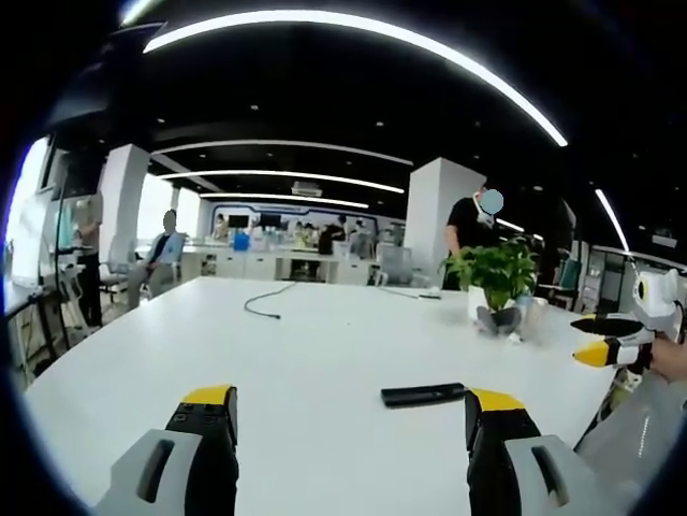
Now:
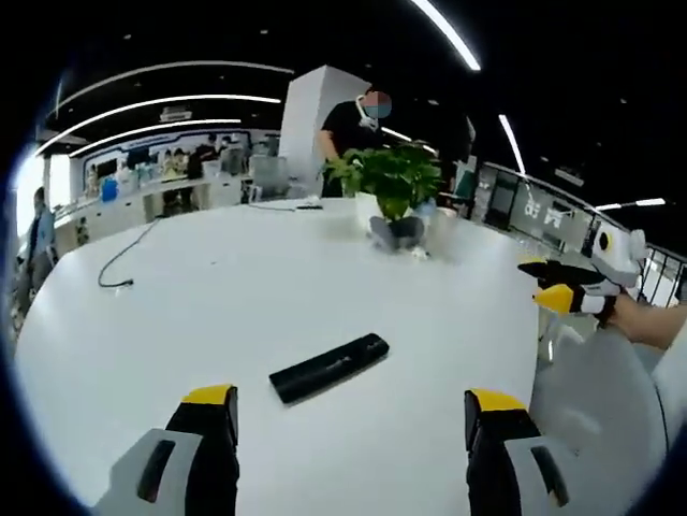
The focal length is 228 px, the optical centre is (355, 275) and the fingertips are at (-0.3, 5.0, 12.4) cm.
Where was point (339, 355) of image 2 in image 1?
[432, 390]
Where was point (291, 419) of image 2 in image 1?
[388, 417]
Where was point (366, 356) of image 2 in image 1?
[452, 394]
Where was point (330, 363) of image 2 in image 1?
[424, 392]
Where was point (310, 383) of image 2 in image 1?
[408, 400]
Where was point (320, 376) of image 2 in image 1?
[416, 398]
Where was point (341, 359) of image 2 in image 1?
[433, 392]
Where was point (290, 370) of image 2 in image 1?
[396, 390]
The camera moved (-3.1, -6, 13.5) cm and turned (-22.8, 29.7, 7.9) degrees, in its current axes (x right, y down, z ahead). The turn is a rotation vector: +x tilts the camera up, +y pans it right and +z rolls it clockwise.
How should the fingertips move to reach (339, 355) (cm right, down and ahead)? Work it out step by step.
Same point in image 1: (432, 390)
Lens distortion: too large to triangulate
Estimated depth ≈ 25.6 cm
Right of the camera ≈ -1.9 cm
Down from the camera ≈ 9.4 cm
From the fingertips = (right, down, depth) - fingertips = (-1.9, 9.4, 25.6) - (-0.3, 5.0, 12.4) = (-1.6, 4.4, 13.2) cm
Would closing now pinch that exact spot? no
